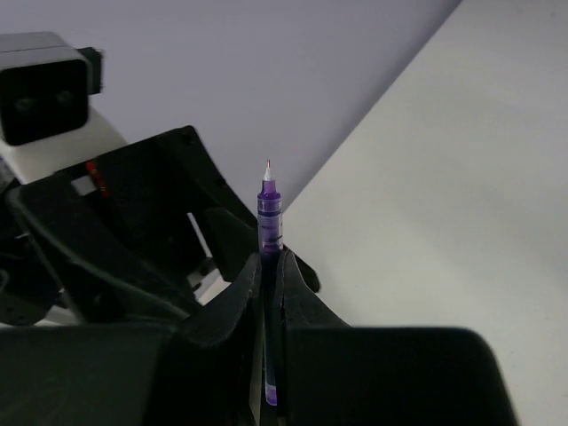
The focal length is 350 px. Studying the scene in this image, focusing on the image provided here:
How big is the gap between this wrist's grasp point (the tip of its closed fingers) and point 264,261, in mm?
15

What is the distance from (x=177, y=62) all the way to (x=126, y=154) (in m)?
0.405

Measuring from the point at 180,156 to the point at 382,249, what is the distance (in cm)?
31.4

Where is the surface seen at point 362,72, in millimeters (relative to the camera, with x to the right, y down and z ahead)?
(134, -250, 609)

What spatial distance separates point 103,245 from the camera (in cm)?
14.9

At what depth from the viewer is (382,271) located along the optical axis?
1.406 feet

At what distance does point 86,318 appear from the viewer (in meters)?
0.159

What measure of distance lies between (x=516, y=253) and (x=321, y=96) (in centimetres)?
41.1

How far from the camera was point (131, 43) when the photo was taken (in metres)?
0.505

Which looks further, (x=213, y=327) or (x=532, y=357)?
(x=532, y=357)

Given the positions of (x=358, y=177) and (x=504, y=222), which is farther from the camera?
(x=358, y=177)

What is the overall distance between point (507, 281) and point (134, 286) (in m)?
0.315

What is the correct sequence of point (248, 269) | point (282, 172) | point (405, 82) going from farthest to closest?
point (282, 172) > point (405, 82) > point (248, 269)

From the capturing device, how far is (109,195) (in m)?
0.181

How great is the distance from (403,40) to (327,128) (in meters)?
0.194

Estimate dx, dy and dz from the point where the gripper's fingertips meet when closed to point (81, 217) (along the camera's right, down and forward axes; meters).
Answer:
(-0.083, -0.018, 0.002)

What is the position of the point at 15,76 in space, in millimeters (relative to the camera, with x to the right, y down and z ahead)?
(-117, -60, 150)

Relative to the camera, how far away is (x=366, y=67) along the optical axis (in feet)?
1.986

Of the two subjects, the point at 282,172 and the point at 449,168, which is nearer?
the point at 449,168

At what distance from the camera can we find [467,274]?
0.345 meters

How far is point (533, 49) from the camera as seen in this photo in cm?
41.0

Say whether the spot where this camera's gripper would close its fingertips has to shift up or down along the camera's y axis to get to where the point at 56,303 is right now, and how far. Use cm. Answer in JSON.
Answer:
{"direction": "down", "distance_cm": 4.6}

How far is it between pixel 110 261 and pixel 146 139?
0.268ft

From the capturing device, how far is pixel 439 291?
0.359 m

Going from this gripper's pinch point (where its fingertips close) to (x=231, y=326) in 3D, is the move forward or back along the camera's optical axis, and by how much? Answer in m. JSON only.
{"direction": "back", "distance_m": 0.074}

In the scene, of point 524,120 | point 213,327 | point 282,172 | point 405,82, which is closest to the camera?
point 213,327

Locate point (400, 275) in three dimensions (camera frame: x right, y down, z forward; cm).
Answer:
(13.3, 6.9, 40.5)
